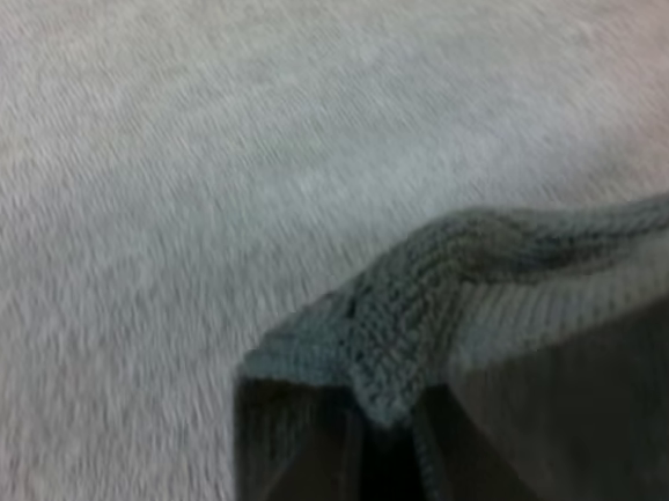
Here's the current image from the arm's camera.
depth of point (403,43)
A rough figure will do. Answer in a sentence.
In camera coordinates, point (403,43) has a depth of 31 centimeters.
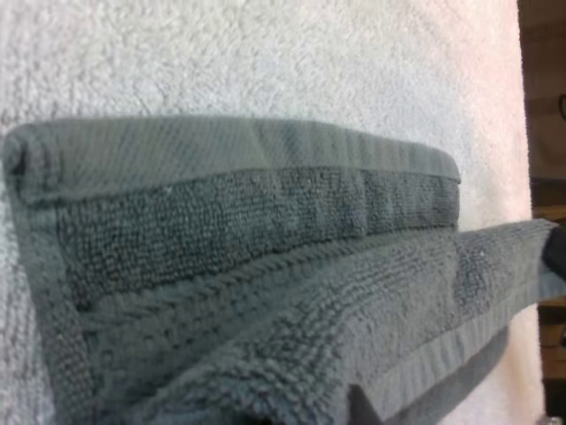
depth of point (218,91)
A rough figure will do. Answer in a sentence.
In camera coordinates, point (218,91) has a depth of 15 centimeters.
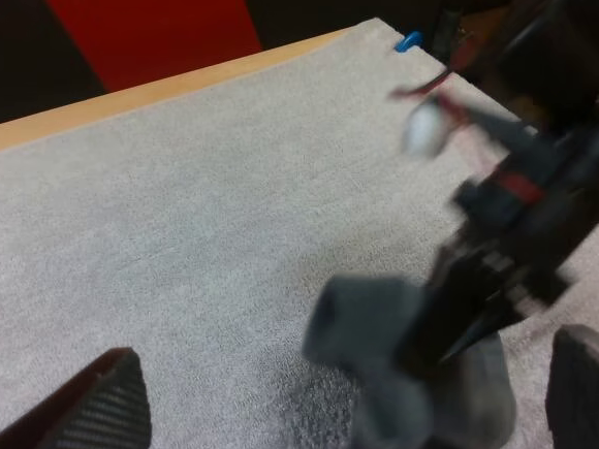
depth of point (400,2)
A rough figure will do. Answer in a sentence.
In camera coordinates, point (400,2) has a depth of 133 centimeters.
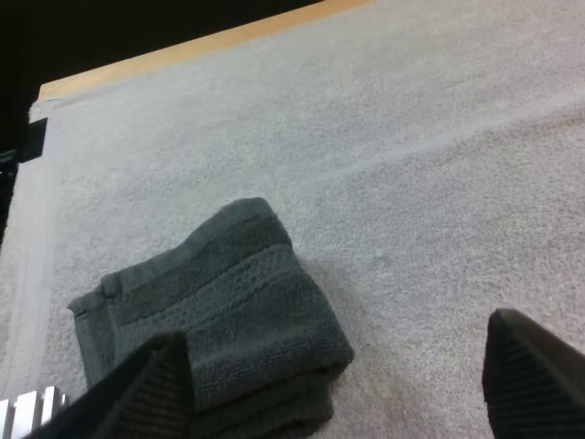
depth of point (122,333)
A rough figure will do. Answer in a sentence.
In camera coordinates, point (122,333) has a depth of 36 centimeters.
